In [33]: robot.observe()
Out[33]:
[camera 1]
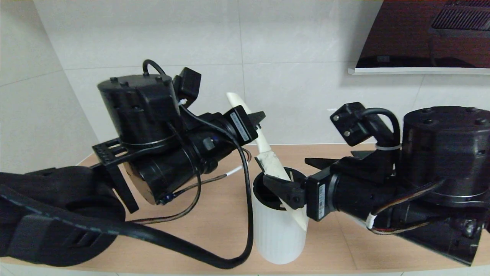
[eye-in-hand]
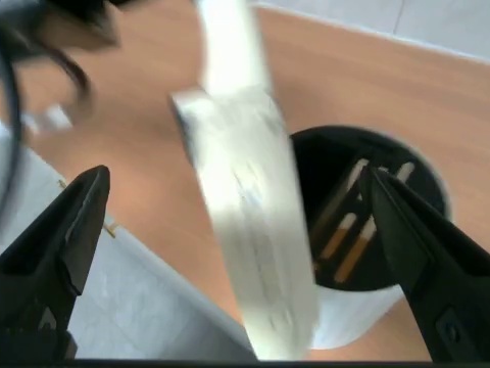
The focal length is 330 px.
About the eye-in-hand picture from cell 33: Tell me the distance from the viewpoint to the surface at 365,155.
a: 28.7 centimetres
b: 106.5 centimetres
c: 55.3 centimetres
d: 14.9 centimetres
a
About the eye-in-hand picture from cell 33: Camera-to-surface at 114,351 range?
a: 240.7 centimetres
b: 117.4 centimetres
b
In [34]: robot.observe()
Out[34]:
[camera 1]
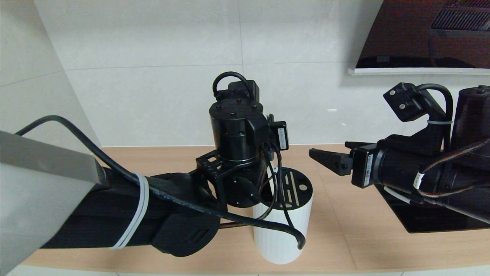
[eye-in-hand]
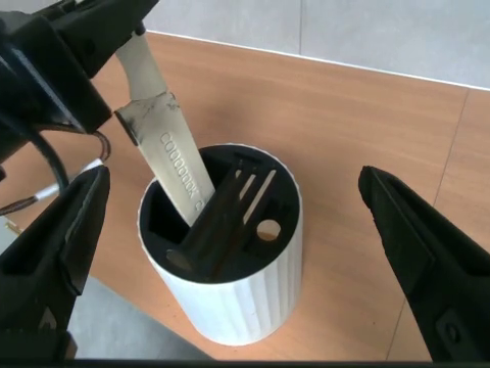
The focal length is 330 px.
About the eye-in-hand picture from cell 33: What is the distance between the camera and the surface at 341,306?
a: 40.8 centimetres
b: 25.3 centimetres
b
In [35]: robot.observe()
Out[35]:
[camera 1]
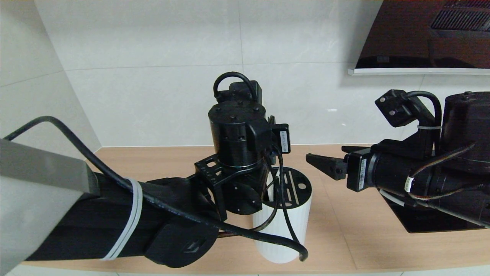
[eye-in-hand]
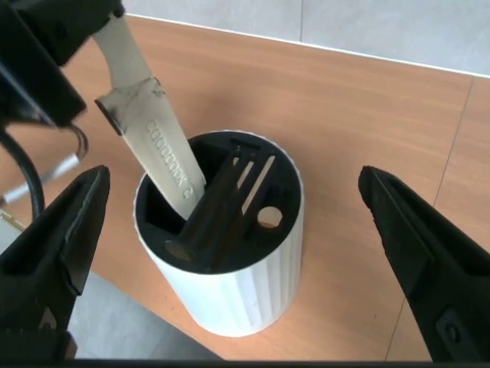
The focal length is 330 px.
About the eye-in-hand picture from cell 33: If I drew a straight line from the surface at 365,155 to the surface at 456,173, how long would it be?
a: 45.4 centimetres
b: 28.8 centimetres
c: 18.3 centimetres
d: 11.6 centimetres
b
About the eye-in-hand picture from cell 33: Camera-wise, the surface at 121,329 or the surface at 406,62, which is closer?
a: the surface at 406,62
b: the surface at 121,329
a
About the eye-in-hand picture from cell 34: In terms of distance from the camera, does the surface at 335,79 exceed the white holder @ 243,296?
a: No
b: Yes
b
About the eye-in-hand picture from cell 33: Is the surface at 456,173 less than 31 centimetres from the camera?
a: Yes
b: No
b
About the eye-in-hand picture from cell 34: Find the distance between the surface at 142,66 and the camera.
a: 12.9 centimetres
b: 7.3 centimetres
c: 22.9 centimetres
c
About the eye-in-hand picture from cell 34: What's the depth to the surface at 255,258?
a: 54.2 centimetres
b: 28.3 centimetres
b
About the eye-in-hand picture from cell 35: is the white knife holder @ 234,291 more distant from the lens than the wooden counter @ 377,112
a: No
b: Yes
a
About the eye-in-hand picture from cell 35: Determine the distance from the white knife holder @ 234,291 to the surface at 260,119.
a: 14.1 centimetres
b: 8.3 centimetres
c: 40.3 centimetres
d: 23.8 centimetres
c
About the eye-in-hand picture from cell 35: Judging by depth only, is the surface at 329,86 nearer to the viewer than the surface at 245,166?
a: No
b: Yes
a
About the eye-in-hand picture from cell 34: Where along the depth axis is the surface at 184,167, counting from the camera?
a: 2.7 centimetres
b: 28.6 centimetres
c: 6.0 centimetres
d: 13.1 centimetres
b
